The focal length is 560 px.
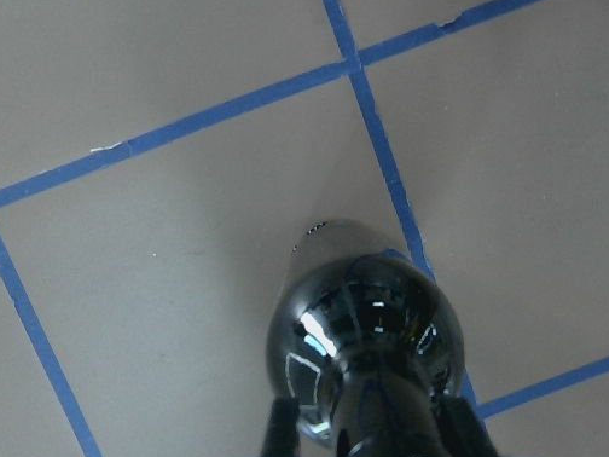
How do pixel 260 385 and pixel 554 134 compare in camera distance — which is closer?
pixel 554 134

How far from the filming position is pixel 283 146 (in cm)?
34.0

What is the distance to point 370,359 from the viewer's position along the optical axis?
0.16m

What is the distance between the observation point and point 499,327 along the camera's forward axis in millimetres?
357

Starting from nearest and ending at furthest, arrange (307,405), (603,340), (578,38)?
(307,405)
(578,38)
(603,340)

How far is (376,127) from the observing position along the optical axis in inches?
13.33

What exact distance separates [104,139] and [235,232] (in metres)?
0.10

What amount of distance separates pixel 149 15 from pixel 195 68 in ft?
0.13

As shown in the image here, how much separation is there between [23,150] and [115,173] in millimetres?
55

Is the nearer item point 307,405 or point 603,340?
point 307,405

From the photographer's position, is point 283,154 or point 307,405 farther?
point 283,154

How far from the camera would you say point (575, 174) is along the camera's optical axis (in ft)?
1.12

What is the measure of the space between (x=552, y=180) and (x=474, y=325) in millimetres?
104

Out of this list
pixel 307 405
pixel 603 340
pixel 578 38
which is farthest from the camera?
pixel 603 340

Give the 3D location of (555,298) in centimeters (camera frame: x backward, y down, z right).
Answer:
(-35.4, 4.5, 16.2)

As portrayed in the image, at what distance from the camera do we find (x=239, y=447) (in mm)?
369

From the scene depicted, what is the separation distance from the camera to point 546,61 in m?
0.33

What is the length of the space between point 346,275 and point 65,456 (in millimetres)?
276

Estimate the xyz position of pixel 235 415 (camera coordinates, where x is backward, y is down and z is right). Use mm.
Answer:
(-366, 121, -45)

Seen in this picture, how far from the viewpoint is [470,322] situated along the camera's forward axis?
0.36 meters

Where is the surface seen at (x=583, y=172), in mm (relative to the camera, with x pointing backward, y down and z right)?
(-343, -35, 174)

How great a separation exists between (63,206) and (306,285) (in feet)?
0.69

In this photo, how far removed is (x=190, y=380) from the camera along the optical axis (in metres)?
0.36
